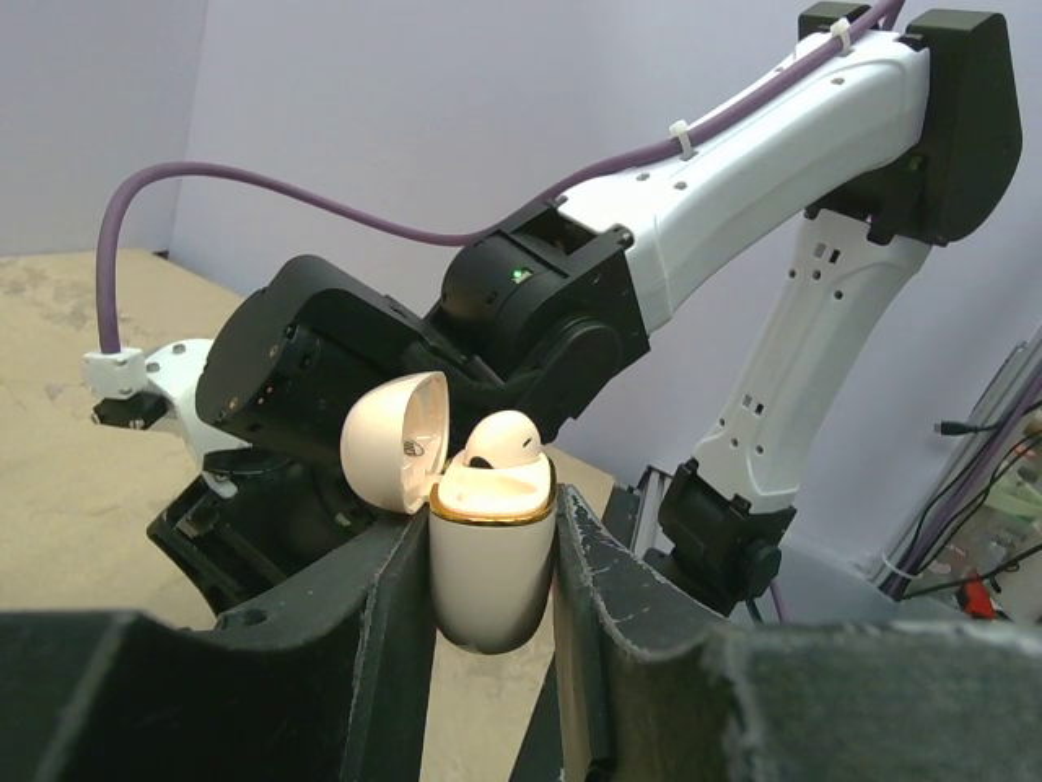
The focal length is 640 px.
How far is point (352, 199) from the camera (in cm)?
80.1
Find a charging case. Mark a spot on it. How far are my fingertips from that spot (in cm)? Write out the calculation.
Where the fingertips would meet: pixel (496, 501), depth ~ 14.8 cm
Charging case: pixel (490, 514), depth ~ 10.7 cm
Ahead = object depth - fingertip depth = 10.7 - 14.8 = -4.1 cm
Right of the fingertips ~ 0.1 cm
Down from the fingertips ~ -0.5 cm
Distance = sqrt(ahead**2 + right**2 + down**2) = sqrt((-4.1)**2 + 0.1**2 + (-0.5)**2) = 4.1 cm
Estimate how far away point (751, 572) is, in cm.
43.5
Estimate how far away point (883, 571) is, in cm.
72.2
